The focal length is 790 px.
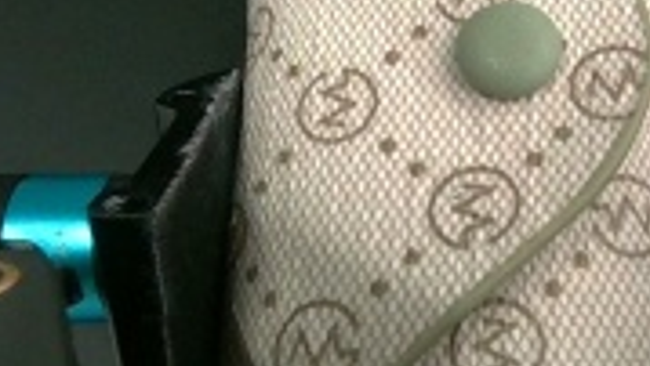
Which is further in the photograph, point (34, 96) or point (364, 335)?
point (34, 96)

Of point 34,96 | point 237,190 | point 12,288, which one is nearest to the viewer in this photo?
point 12,288

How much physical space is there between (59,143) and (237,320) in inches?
2.79

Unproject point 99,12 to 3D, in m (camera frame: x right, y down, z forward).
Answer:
(-0.042, -0.032, 0.154)

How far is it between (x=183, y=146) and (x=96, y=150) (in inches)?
2.49

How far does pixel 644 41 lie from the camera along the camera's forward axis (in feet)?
0.285

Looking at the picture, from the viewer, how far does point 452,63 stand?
0.089 meters

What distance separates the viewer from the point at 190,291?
3.26 inches

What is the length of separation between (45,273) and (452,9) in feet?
0.171

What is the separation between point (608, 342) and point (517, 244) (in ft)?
0.044

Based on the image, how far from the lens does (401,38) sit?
0.092 meters

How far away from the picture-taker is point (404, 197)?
8.4 cm

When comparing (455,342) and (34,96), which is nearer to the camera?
(455,342)

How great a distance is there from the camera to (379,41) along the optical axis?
0.092 meters

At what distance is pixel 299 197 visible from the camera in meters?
0.088

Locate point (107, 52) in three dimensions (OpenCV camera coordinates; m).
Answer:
(-0.040, -0.024, 0.151)

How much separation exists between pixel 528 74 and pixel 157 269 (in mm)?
43

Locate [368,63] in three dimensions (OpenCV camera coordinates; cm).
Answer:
(0.5, -1.4, 9.2)

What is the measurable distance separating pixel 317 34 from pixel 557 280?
41mm

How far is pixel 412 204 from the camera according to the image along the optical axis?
84 millimetres

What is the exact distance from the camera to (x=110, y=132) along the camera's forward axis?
0.476 feet

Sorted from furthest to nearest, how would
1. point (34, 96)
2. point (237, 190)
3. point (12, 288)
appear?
point (34, 96)
point (237, 190)
point (12, 288)
